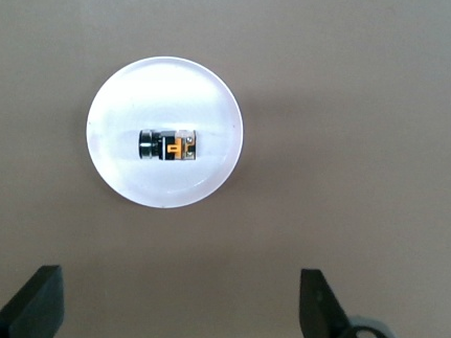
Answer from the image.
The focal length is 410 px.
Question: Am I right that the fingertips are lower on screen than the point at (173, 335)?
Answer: no

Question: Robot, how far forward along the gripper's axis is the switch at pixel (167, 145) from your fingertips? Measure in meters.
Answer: 0.310 m

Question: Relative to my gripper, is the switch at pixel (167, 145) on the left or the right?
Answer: left

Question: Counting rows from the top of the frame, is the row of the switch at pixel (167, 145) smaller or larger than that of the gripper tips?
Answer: smaller

